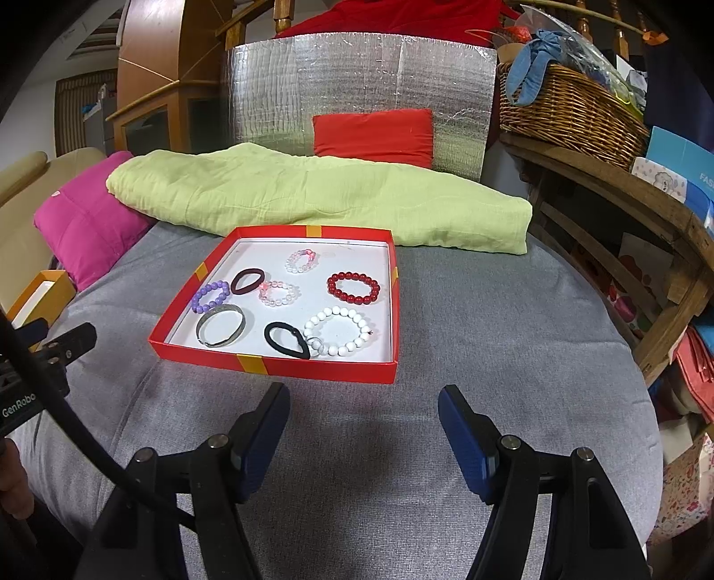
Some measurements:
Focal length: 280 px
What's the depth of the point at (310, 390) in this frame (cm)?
~23 centimetres
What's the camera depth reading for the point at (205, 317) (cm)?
~29 centimetres
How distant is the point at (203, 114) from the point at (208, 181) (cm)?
~65 centimetres
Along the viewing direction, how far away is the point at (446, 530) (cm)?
~14 centimetres
